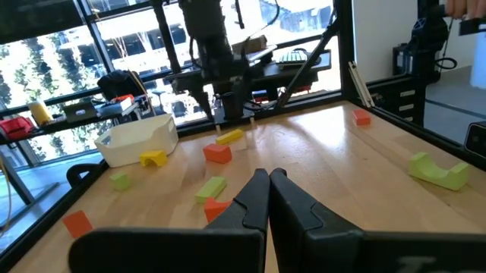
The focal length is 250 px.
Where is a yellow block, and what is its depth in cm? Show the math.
Location: (156, 156)
Edges: (140, 158), (166, 157)
Span in pixels = sqrt((166 - 140)**2 + (158 - 157)**2) = 26 px
True span ~ 6.6 cm
Depth = focal length * true span / span in pixels = 250 * 6.6 / 26 = 63.5 cm
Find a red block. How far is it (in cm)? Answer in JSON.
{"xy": [216, 152], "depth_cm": 55.0}
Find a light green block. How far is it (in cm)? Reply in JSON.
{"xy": [448, 178], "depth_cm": 32.4}
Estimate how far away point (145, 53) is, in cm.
323.5
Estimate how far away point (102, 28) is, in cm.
310.6
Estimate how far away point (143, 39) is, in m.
3.186
